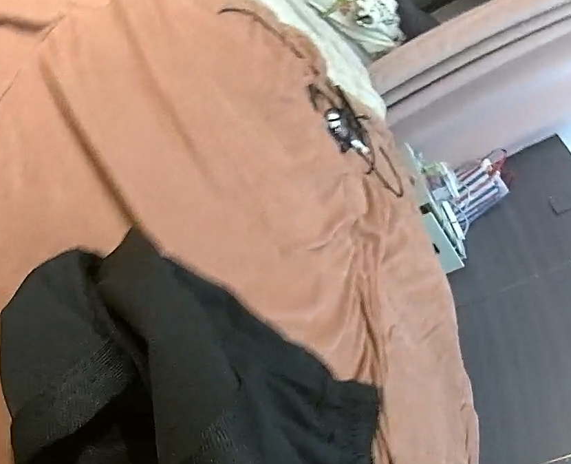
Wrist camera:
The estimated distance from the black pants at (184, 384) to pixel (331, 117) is 58.4 cm.
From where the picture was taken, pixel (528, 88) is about 144.8 cm away.
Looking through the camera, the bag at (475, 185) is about 166.8 cm away.
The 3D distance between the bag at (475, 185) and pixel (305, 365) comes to 165.8 cm.
